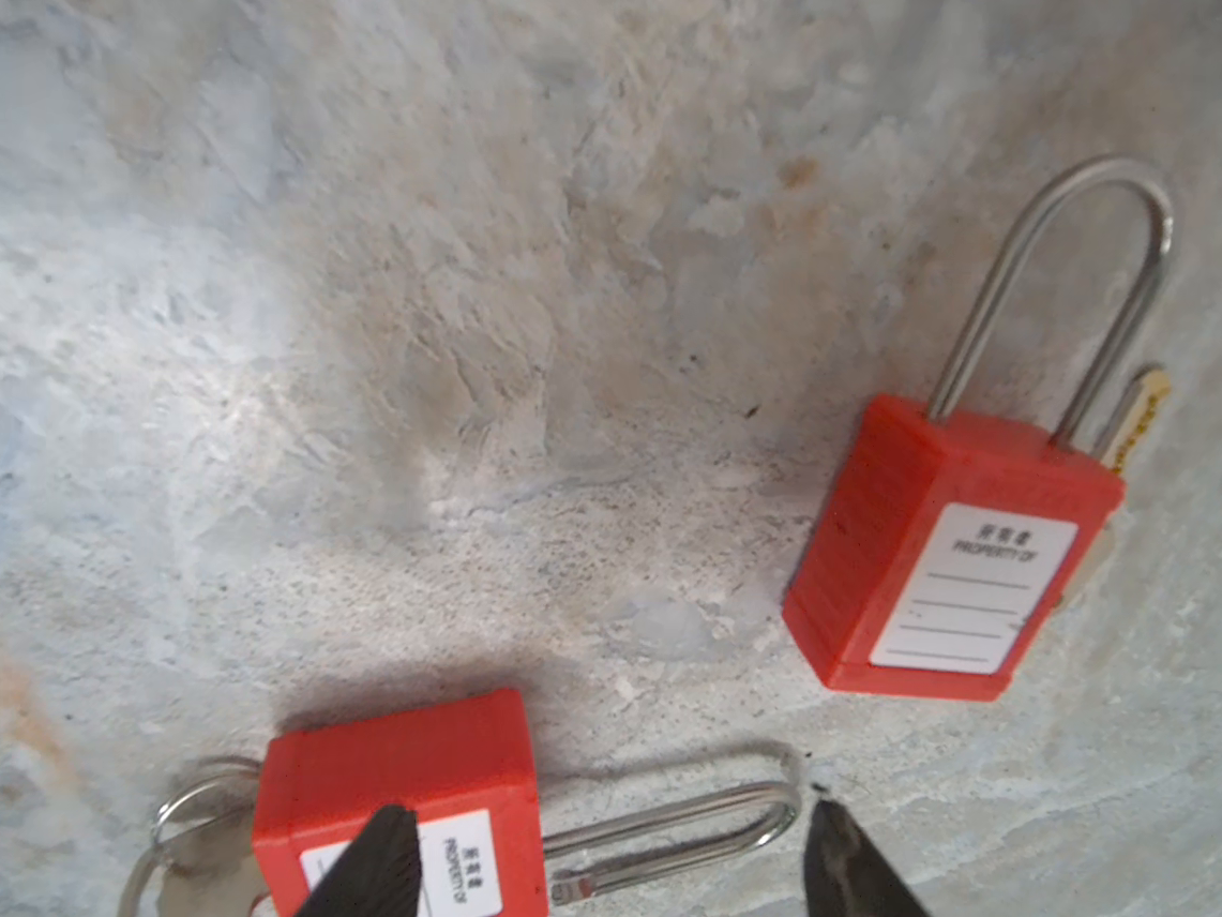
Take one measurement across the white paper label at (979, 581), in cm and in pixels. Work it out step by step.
Real span ≈ 3.0 cm
Edge pixels: (936, 670), (1013, 513)
Span in the image = √((1013 - 936)² + (670 - 513)²) = 175 px
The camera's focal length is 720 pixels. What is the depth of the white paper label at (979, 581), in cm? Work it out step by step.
Depth = focal length × real span / span in the image = 720 × 3.0 / 175 = 12.3 cm
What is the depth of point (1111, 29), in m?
0.105
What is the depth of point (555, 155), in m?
0.098
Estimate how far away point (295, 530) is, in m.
0.114
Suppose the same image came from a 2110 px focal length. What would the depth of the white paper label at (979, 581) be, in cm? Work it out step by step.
Depth = focal length × real span / span in the image = 2110 × 3.0 / 175 = 36.2 cm
